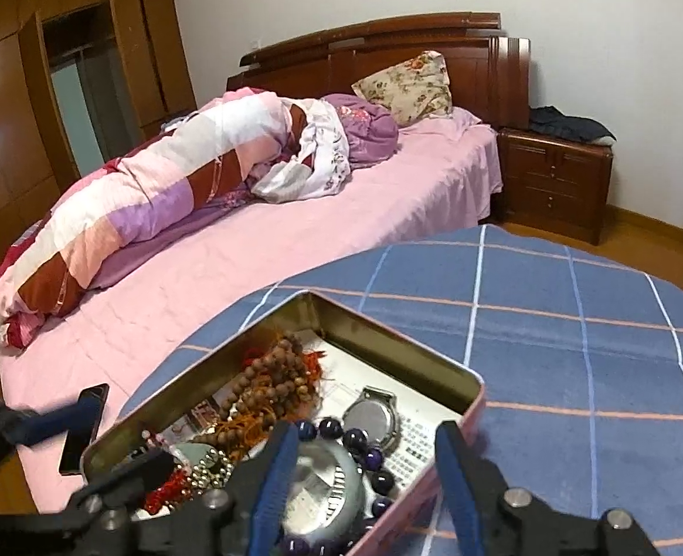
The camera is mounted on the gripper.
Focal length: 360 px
Locate the tin with one point. (x=407, y=357)
Based on this photo, what's the distance between the spot at (x=322, y=324) and the tabletop at (x=607, y=384) (inches)? Write numbers in words. Nine inches.
Compared with the spot at (x=179, y=498), is the pink bed at (x=231, y=290) farther from the camera? Yes.
what is distance of the spot at (x=489, y=65) to the camera
(in inches) Write numbers in words. Fifty-five inches.
